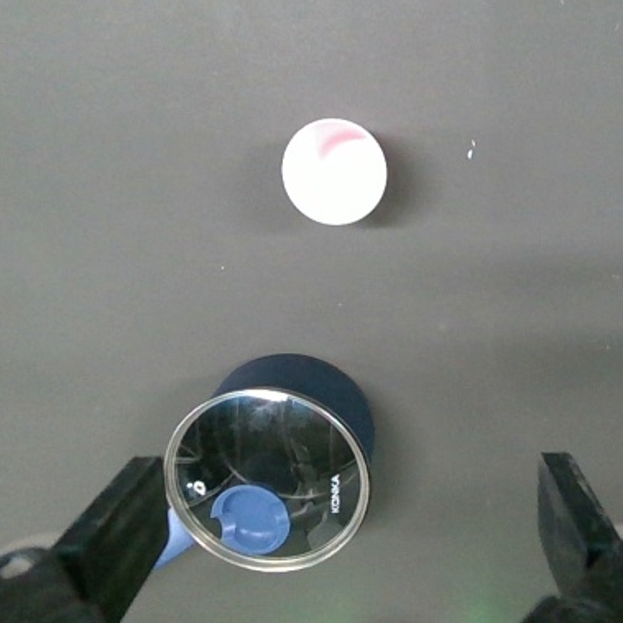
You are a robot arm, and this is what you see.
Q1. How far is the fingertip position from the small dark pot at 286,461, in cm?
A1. The gap is 38.6 centimeters.

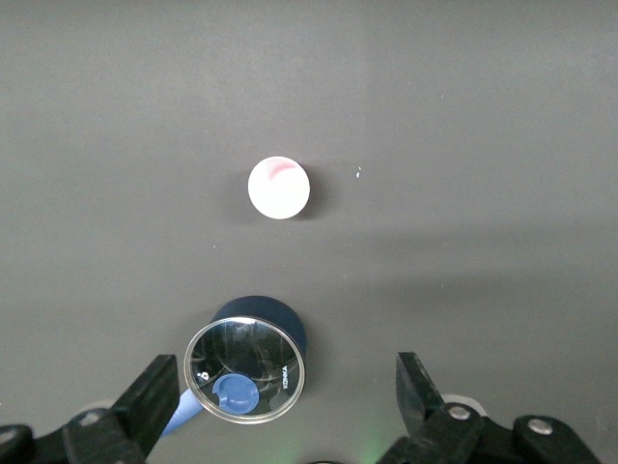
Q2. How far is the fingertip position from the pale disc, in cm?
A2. The gap is 33.7 centimeters.

